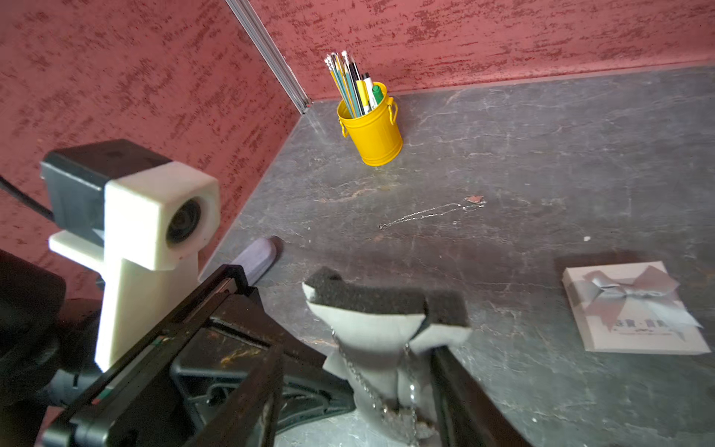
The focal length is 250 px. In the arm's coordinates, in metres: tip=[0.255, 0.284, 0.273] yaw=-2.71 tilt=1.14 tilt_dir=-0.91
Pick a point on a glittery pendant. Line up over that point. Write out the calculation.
Glittery pendant: at (400, 420)
Where the gripper would land: (457, 397)
Offset right in the image ≈ 0.010 m (measured in the arm's xy plane; from this camera angle, the point appears left of the landing spot)
Offset up in the image ≈ -0.017 m
Image right, in the arm's axes = (cos(yaw), sin(yaw)) = (cos(-2.71), sin(-2.71)) = (-0.908, -0.418)
Image up, in the arm's axes = (-sin(yaw), cos(yaw)) = (0.418, -0.908)
Move = offset right × image right + offset up × image up = 0.010 × (-0.908, -0.418) + (-0.017) × (0.418, -0.908) = (-0.016, 0.011) m
New position = tip + move = (0.255, 0.284) + (-0.016, 0.011) = (0.239, 0.295) m
Distance to move = √((-0.016)² + 0.011²) = 0.019 m
Lined up before moving (within 0.02 m)? 0.019 < 0.02, so yes
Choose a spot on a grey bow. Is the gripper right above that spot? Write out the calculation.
Grey bow: at (632, 289)
Where the gripper would land: (457, 397)
Offset right in the image ≈ 0.180 m
Offset up in the image ≈ 0.075 m
Image right, in the arm's axes = (cos(yaw), sin(yaw)) = (cos(-2.71), sin(-2.71)) = (-0.908, -0.418)
Image up, in the arm's axes = (-sin(yaw), cos(yaw)) = (0.418, -0.908)
Move = offset right × image right + offset up × image up = 0.180 × (-0.908, -0.418) + 0.075 × (0.418, -0.908) = (-0.132, -0.143) m
New position = tip + move = (0.255, 0.284) + (-0.132, -0.143) = (0.123, 0.141) m
Distance to move = √((-0.132)² + (-0.143)²) = 0.195 m
Lined up (within 0.02 m)? 0.195 ≥ 0.02, so no
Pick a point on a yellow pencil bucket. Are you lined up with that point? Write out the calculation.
Yellow pencil bucket: at (373, 128)
Where the gripper would land: (457, 397)
Offset right in the image ≈ -0.045 m
Offset up in the image ≈ 0.368 m
Image right, in the arm's axes = (cos(yaw), sin(yaw)) = (cos(-2.71), sin(-2.71)) = (-0.908, -0.418)
Image up, in the arm's axes = (-sin(yaw), cos(yaw)) = (0.418, -0.908)
Move = offset right × image right + offset up × image up = -0.045 × (-0.908, -0.418) + 0.368 × (0.418, -0.908) = (0.195, -0.315) m
New position = tip + move = (0.255, 0.284) + (0.195, -0.315) = (0.450, -0.031) m
Distance to move = √(0.195² + (-0.315)²) = 0.370 m
Lined up (within 0.02 m)? 0.370 ≥ 0.02, so no
